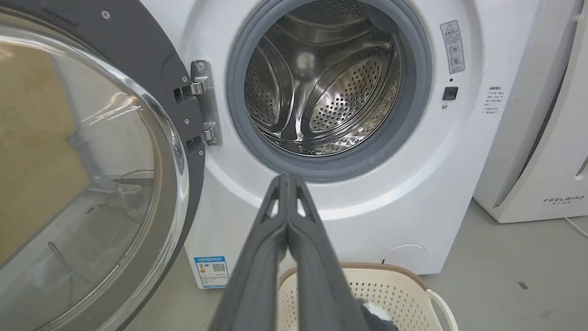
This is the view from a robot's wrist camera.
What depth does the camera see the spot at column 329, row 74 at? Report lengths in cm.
roughly 77.8 centimeters
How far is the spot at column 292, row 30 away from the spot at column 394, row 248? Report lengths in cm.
roughly 60.6 centimeters
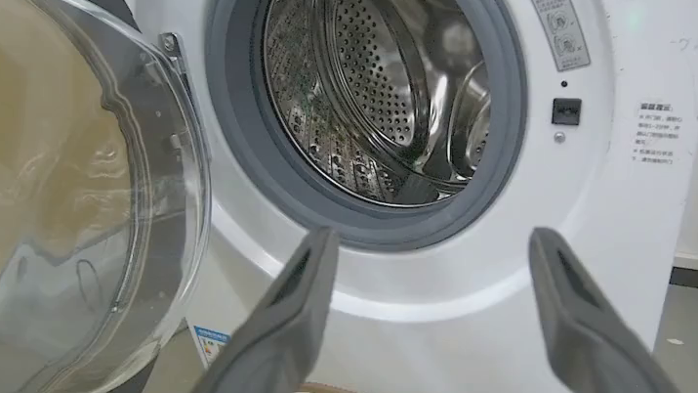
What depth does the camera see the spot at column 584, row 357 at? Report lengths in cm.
roughly 7.4 centimeters
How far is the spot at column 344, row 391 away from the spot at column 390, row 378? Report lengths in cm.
roughly 6.0 centimeters
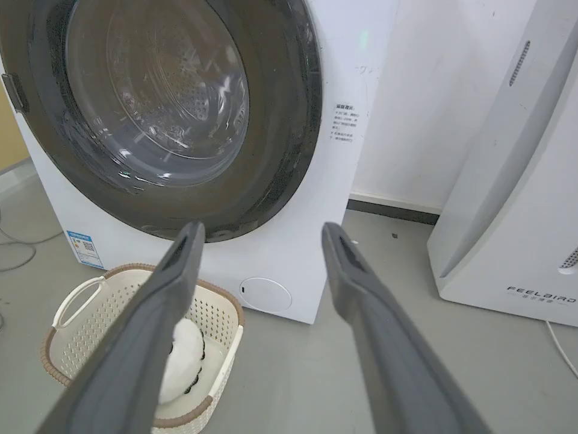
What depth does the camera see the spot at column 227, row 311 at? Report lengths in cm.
roughly 55.3 centimeters
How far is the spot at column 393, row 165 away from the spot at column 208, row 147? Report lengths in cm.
roughly 65.0 centimeters
